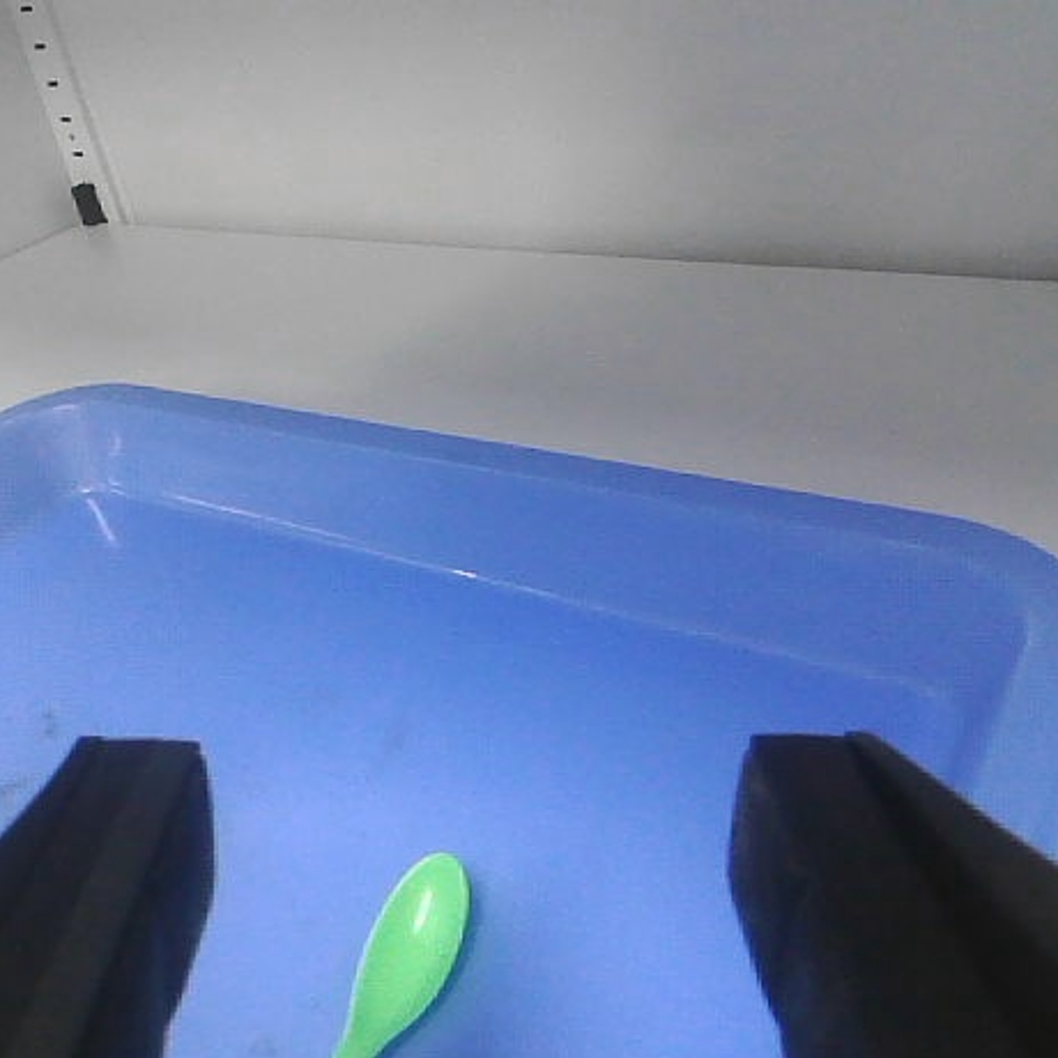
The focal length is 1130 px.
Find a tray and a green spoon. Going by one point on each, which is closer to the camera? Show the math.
Tray: at (509, 656), depth ≈ 26.9 cm
Green spoon: at (412, 948), depth ≈ 19.8 cm
Comparison: 19.8 < 26.9
Answer: green spoon
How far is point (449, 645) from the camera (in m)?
0.277
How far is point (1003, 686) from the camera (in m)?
0.203
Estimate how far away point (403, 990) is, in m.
0.194
